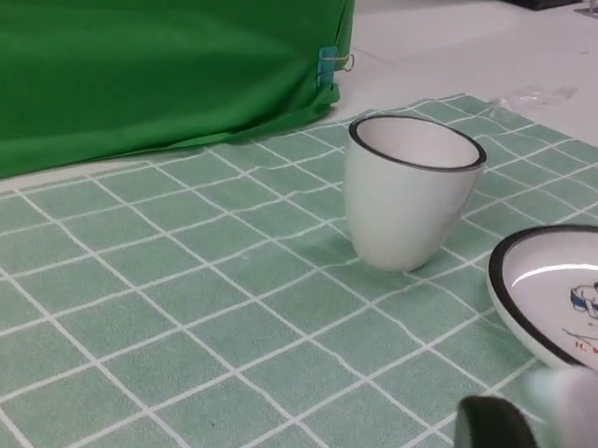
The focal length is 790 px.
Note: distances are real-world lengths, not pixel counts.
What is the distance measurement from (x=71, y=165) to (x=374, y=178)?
0.683ft

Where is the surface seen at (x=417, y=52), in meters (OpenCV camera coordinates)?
(0.134, -0.195, 0.906)

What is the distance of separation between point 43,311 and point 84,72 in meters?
0.185

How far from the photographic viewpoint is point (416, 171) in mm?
411

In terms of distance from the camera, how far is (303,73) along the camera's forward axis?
63.5cm

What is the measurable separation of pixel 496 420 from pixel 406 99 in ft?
2.209

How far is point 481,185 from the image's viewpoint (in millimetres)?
601

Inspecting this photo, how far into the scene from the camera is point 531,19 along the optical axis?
1.159 m

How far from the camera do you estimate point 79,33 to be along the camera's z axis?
48.9 cm

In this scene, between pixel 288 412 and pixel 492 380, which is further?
pixel 492 380

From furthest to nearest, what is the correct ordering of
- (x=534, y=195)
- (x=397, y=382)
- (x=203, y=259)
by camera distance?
1. (x=534, y=195)
2. (x=203, y=259)
3. (x=397, y=382)

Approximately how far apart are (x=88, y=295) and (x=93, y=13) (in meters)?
0.192

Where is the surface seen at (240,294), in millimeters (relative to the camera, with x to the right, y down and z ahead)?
(-31, 37, 418)

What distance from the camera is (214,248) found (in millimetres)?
455

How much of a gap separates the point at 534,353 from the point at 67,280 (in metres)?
0.236

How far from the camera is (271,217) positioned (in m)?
0.499

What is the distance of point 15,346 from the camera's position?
350 mm

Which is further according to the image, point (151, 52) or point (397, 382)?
point (151, 52)

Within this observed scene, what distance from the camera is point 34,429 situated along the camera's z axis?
12.17 inches

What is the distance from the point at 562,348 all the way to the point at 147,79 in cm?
31.4

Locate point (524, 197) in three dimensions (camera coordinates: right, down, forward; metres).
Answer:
(0.170, -0.020, 0.599)

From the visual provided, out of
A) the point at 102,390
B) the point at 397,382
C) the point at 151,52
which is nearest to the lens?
the point at 102,390
